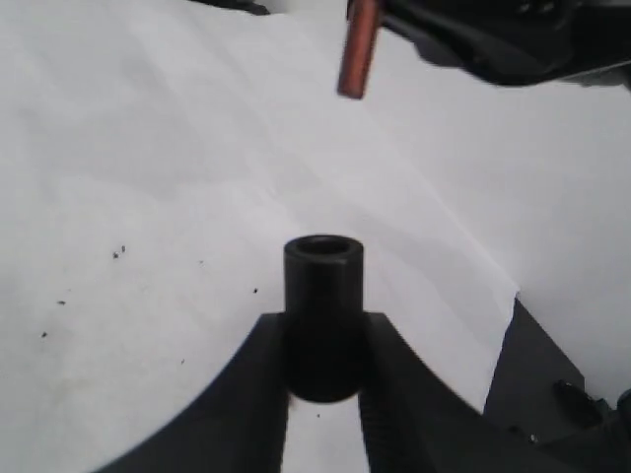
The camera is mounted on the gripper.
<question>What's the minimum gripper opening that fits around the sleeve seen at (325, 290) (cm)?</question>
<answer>Around 1.8 centimetres across.</answer>
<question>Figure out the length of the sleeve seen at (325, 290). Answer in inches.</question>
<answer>I'd say 1.5 inches.</answer>
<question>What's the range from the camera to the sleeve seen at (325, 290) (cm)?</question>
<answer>That's 10.3 centimetres.</answer>
